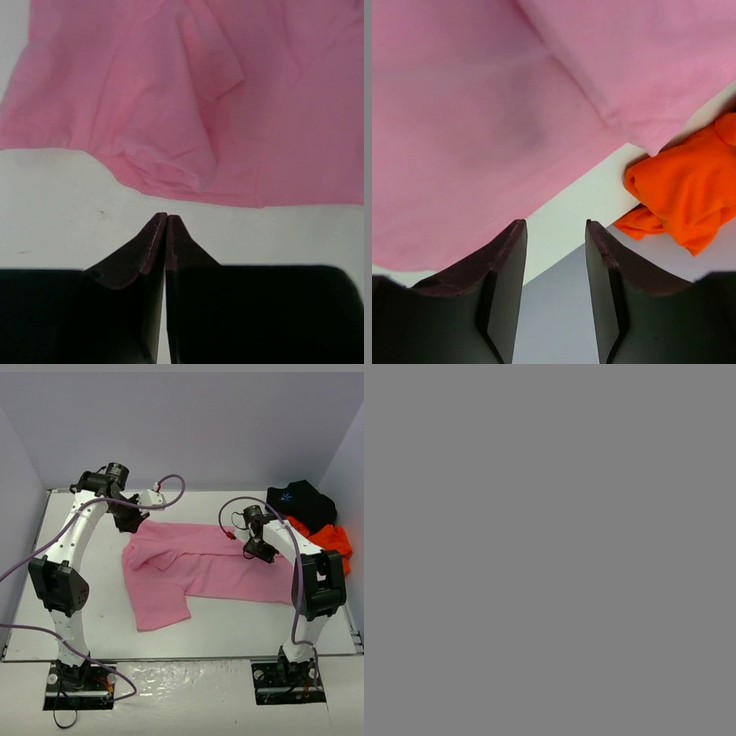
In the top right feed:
The orange t-shirt at (x=697, y=191) sits 28.4 cm from the camera.
The TCP must translate sideways to align with the pink cloth at (x=449, y=114), by 5.6 cm left.
Counting only the direction the gripper points, the pink cloth at (x=449, y=114) is ahead of the jaw tips by 4.9 cm.
The arm's lateral step to align the jaws with the orange t-shirt at (x=697, y=191) is 13.2 cm right.
